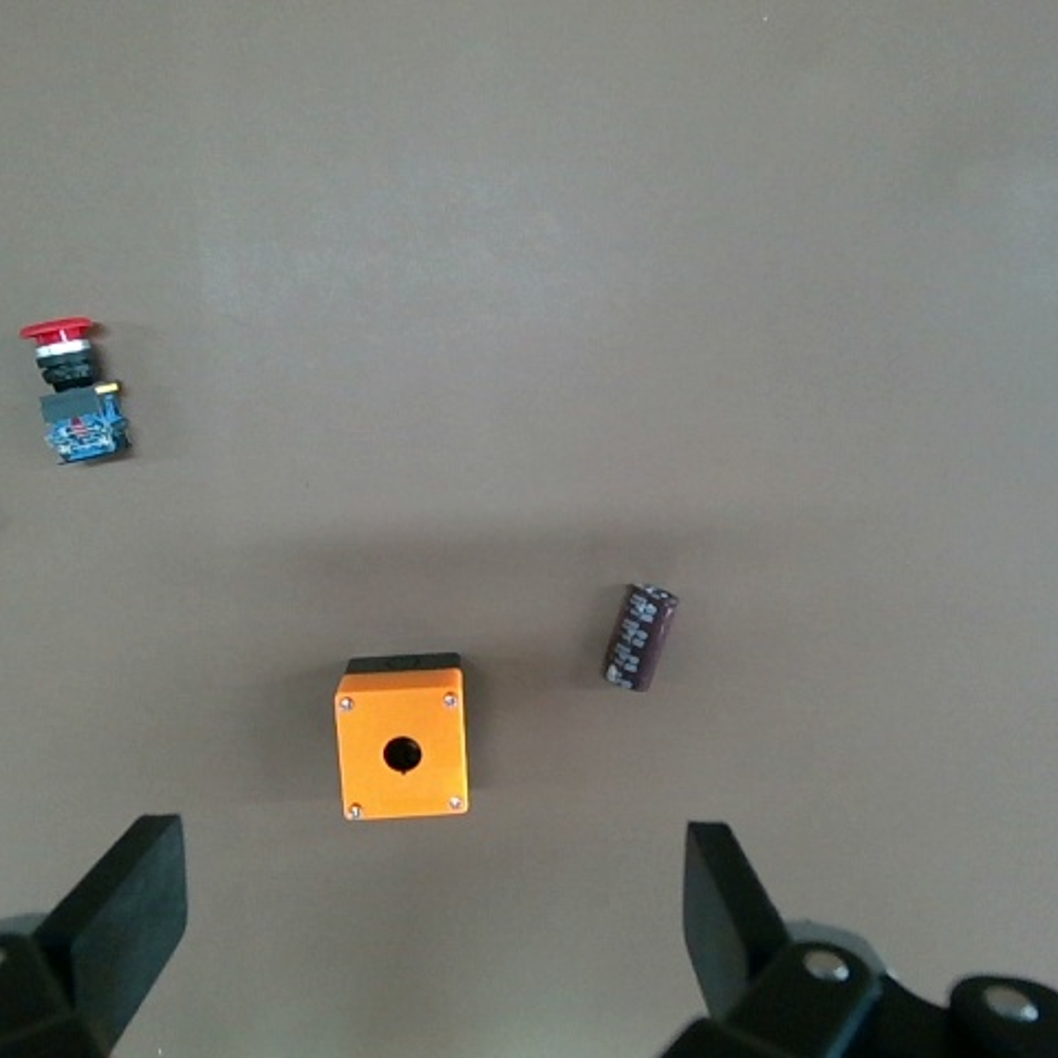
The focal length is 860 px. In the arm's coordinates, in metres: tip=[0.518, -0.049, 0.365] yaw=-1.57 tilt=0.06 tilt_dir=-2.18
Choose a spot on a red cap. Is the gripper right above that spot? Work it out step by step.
Red cap: at (49, 331)
Where the gripper would land: (448, 541)
Offset right in the picture: about -0.217 m
Offset up in the picture: about 0.126 m
Picture right, in the arm's axes = (cos(yaw), sin(yaw)) = (cos(-1.57), sin(-1.57)) = (0.001, -1.000)
Picture up, in the arm's axes = (-sin(yaw), cos(yaw)) = (1.000, 0.001)
Move = offset right * picture right + offset up * picture up = -0.217 * (0.001, -1.000) + 0.126 * (1.000, 0.001) = (0.126, 0.217) m
Target = tip + move = (0.518, -0.049) + (0.126, 0.217) = (0.644, 0.168) m
Length of the move = sqrt(0.126^2 + 0.217^2) = 0.251 m
Lined up (within 0.02 m)? 0.251 >= 0.02, so no
